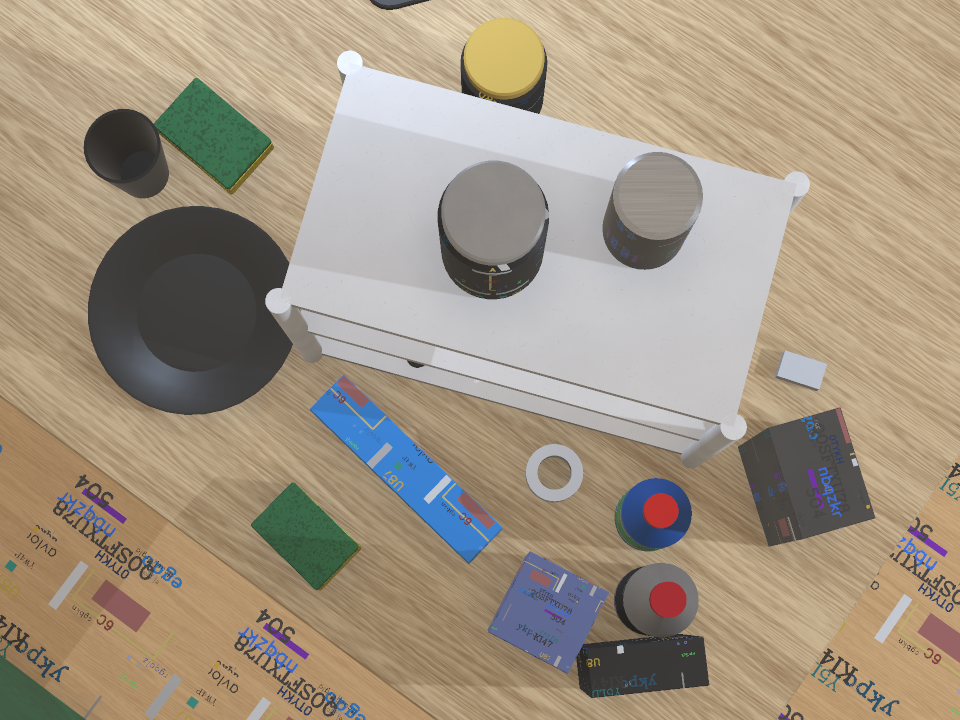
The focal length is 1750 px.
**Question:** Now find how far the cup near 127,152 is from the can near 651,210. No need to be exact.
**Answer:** 0.6 metres

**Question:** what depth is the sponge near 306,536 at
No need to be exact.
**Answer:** 1.6 metres

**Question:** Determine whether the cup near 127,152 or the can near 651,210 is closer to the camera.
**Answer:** the can

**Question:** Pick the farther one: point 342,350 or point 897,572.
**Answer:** point 897,572

